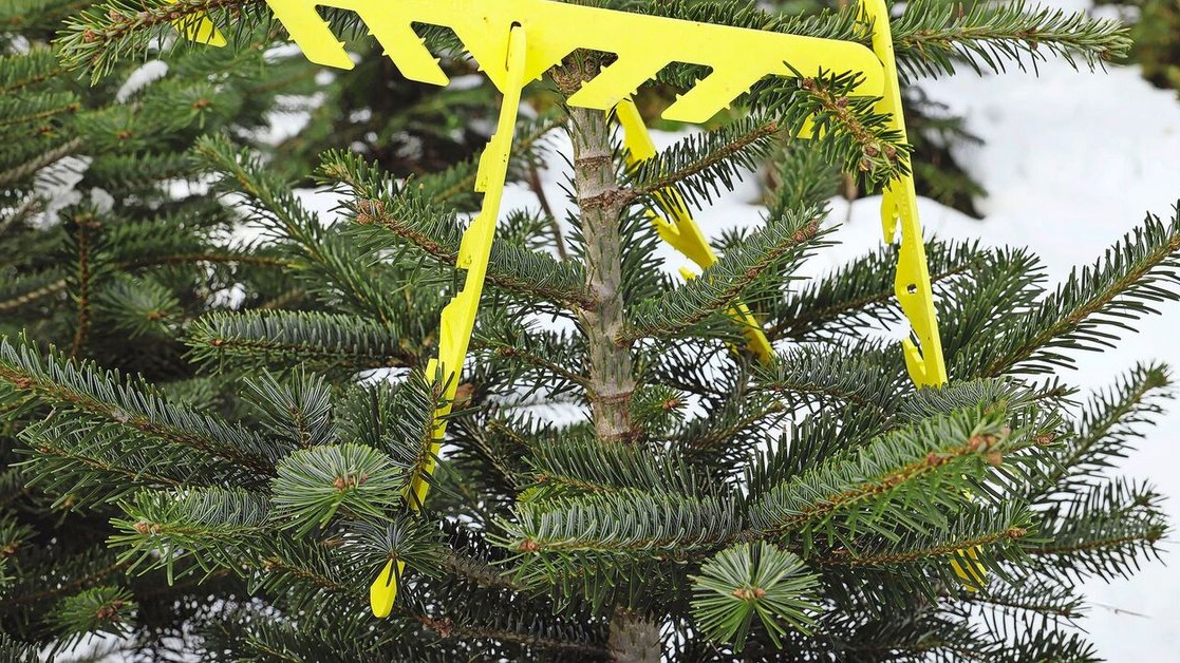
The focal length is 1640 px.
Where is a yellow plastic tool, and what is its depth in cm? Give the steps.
Position in the image: (474, 279)
Edges: (385, 614), (523, 27)
Apparent span = sqrt((523 - 385)^2 + (614 - 27)^2) = 603 px
Real span ≈ 31.0 cm
Depth = focal length * real span / apparent span = 1640 * 31.0 / 603 = 84.3 cm
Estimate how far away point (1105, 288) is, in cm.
93.9
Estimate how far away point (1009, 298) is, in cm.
103.8
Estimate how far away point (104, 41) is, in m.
0.85
